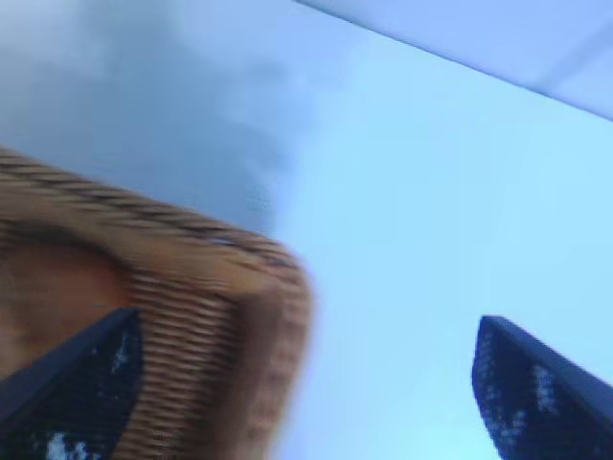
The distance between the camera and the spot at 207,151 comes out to 12.2 in.
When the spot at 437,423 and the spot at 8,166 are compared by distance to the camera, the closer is the spot at 8,166.
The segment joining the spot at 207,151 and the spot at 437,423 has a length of 8.5 in.
